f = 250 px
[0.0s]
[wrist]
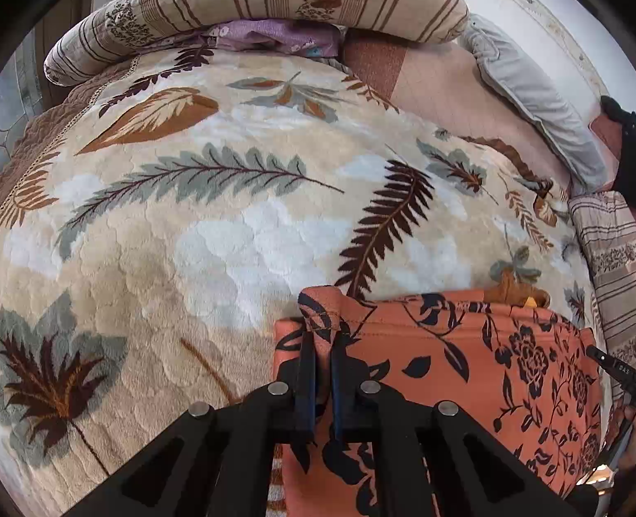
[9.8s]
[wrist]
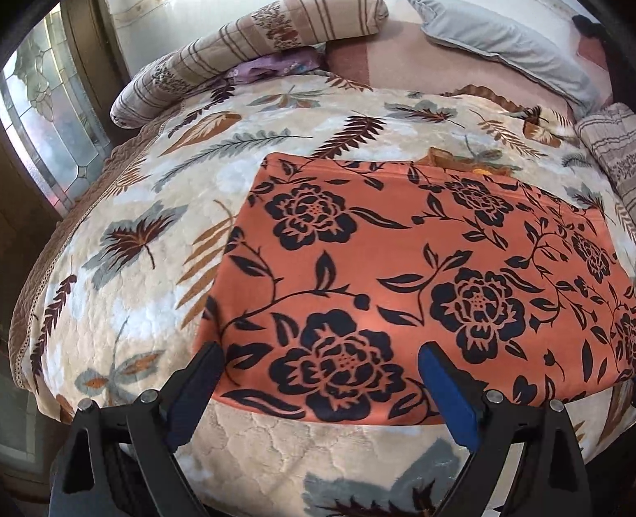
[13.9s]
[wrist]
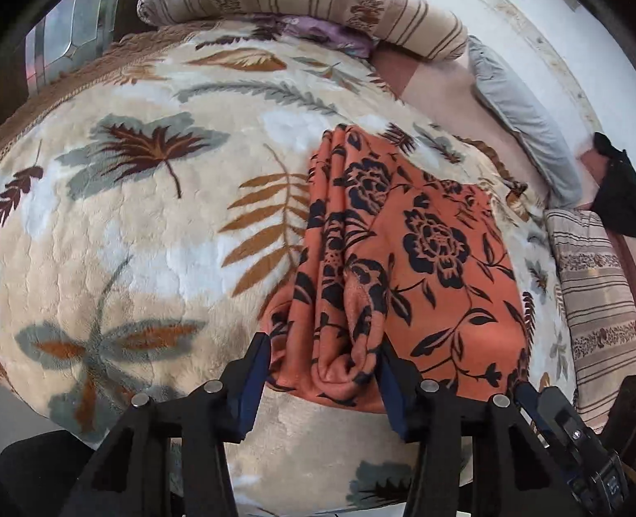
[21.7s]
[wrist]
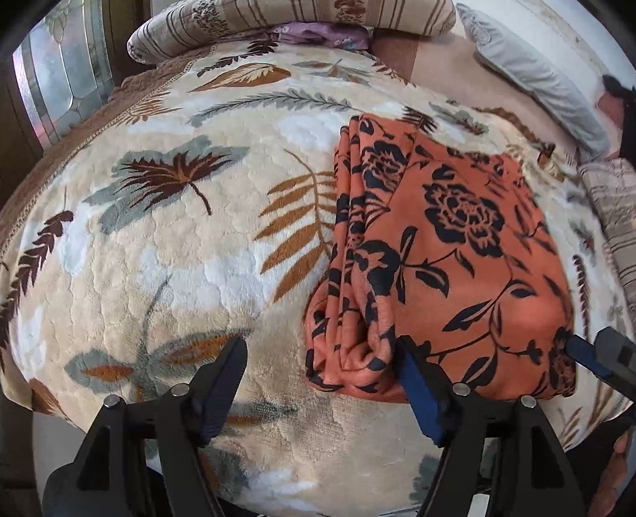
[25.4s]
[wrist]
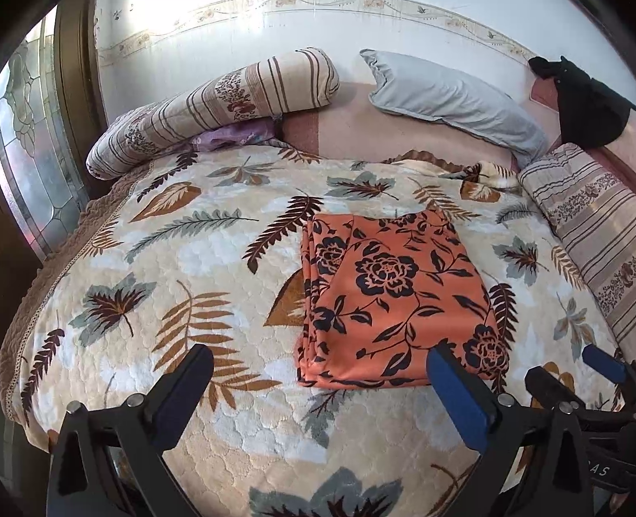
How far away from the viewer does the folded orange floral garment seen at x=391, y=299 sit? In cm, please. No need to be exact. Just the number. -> 26
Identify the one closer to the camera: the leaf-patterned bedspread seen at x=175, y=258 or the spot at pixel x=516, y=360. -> spot at pixel x=516, y=360
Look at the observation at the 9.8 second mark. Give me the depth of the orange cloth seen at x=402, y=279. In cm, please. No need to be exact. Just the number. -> 17
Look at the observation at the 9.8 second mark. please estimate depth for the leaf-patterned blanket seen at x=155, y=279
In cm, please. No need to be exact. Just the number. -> 21
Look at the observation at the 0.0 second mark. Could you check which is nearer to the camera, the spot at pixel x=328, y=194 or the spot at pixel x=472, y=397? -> spot at pixel x=472, y=397
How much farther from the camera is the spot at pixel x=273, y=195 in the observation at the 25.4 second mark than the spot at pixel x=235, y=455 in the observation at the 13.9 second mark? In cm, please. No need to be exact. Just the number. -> 37
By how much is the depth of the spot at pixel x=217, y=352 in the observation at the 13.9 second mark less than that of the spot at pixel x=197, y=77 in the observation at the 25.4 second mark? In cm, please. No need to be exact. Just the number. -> 58
